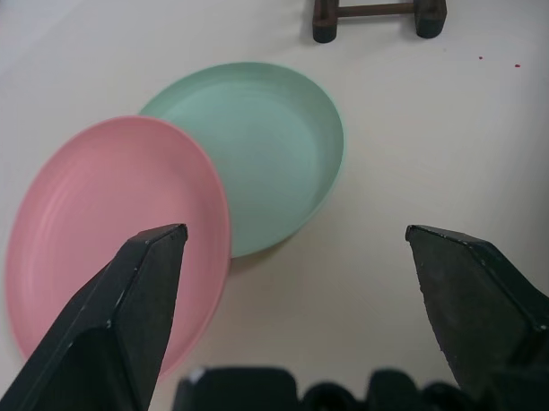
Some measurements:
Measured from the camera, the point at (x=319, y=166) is 248 millimeters away.
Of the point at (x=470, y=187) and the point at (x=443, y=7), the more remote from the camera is the point at (x=443, y=7).
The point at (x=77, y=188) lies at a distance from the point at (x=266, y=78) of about 171 millimeters.
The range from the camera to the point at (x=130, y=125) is 240 millimeters.
